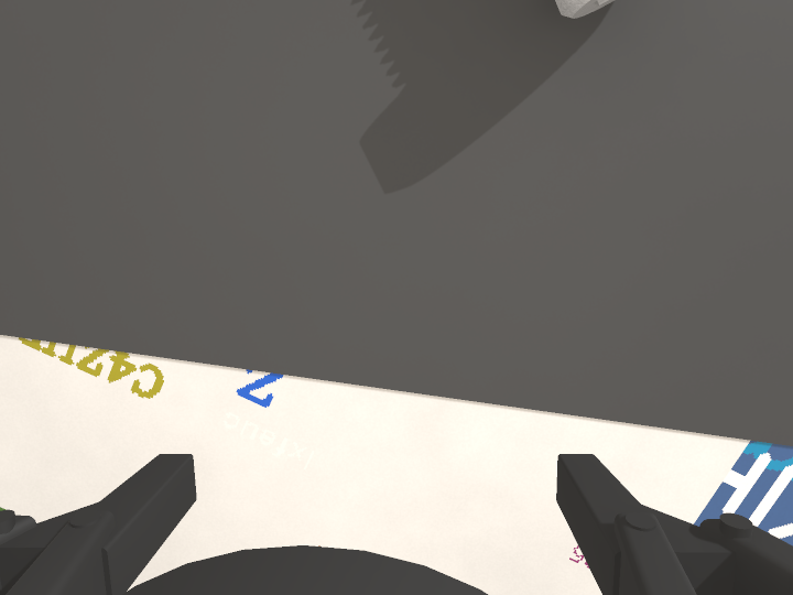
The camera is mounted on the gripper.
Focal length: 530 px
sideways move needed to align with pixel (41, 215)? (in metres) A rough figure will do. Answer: 0.10 metres to the left, approximately.
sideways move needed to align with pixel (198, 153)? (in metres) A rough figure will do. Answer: 0.05 metres to the left, approximately.
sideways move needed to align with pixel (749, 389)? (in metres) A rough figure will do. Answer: 0.11 metres to the right, approximately.
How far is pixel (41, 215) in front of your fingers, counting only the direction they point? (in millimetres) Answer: Pixel (41, 215) is 41 millimetres ahead.
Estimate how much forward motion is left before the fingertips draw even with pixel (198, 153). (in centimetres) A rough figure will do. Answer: 4 centimetres more.
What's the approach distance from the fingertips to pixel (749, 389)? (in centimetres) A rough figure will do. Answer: Something like 4 centimetres.
